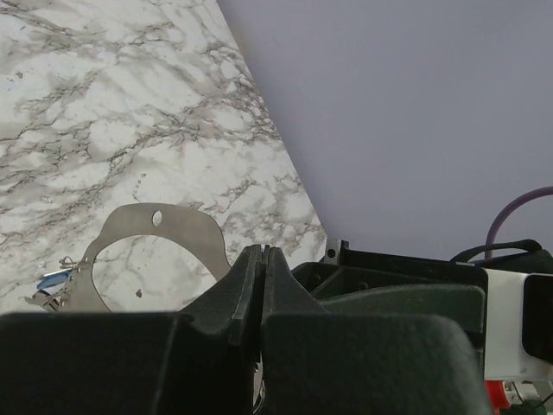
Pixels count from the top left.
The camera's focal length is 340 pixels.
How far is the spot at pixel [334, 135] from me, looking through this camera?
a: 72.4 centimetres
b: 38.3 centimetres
a
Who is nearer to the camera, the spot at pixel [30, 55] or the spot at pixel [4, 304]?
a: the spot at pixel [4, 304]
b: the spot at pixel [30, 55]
a
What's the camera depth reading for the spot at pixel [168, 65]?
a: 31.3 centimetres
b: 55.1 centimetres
b
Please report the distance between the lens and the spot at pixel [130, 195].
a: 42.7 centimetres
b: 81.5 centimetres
a
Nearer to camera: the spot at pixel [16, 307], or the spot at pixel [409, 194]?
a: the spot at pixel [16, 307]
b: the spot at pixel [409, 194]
a
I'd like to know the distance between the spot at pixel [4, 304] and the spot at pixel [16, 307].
0.9 centimetres.
